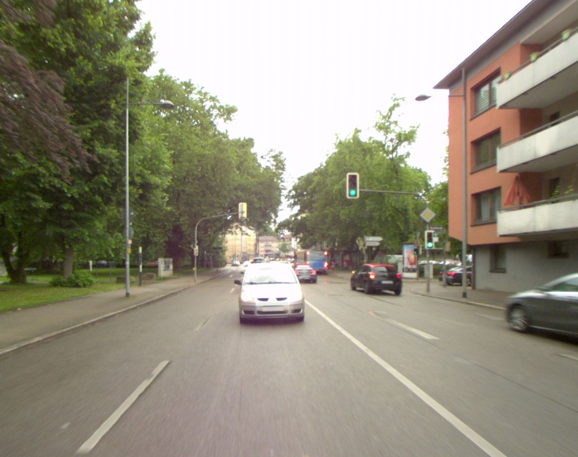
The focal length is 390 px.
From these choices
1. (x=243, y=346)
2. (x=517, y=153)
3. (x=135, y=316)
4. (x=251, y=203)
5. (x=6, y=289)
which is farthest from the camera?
(x=251, y=203)

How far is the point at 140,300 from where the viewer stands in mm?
16714

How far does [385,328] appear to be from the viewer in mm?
9590

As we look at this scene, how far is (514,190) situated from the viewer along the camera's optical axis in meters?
17.6

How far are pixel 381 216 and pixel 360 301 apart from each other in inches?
1013

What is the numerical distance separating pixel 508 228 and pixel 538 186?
2.54 m

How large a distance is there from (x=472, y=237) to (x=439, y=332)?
13.6 meters

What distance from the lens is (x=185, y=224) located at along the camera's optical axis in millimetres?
41913

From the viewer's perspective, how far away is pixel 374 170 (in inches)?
1572

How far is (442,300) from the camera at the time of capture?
1808cm

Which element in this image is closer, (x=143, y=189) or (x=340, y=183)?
(x=143, y=189)

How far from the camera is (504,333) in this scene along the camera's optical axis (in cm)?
969

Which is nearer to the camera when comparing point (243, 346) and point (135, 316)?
point (243, 346)

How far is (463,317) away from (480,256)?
1020cm

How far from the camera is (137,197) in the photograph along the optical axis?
19.6 meters

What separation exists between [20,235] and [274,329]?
2044 cm

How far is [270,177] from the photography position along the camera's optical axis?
1533 inches

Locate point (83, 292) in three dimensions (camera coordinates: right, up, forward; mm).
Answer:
(-10205, -3144, 18243)

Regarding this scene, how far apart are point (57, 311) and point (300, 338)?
9004mm

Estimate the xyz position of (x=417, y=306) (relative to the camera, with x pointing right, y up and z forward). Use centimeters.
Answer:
(483, -301, 1532)

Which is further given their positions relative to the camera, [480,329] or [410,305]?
[410,305]

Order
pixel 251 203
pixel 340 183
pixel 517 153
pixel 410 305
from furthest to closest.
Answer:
pixel 340 183 → pixel 251 203 → pixel 517 153 → pixel 410 305

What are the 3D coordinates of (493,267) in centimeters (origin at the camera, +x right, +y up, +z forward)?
(1003, -205, 2044)
